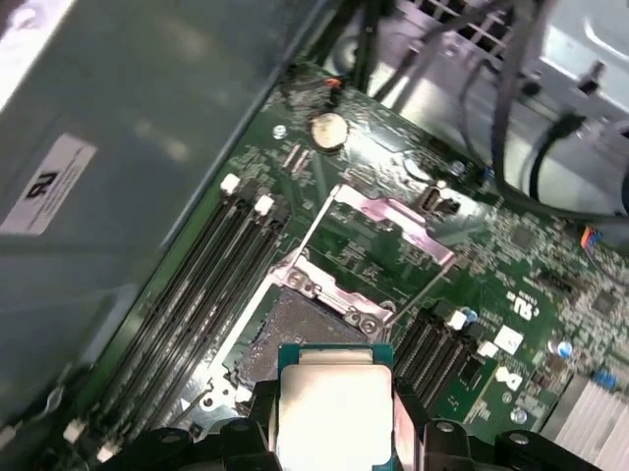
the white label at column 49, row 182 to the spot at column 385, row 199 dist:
16 cm
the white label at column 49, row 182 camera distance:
10 cm
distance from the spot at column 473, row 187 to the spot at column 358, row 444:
15 cm
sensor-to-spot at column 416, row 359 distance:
21 cm
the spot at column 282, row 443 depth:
15 cm
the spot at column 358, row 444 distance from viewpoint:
15 cm
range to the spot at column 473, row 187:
22 cm
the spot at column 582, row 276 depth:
22 cm
